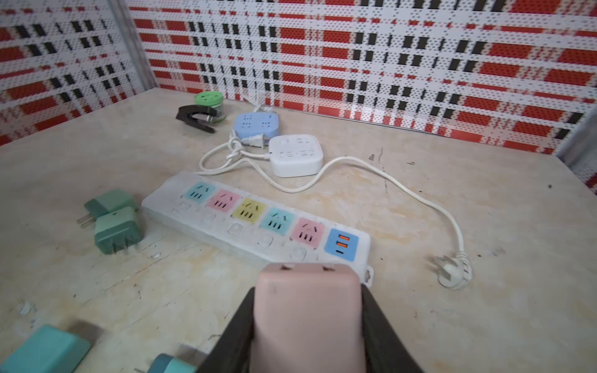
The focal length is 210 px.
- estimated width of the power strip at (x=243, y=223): 7.7 centimetres
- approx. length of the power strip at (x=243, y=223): 30.1 centimetres
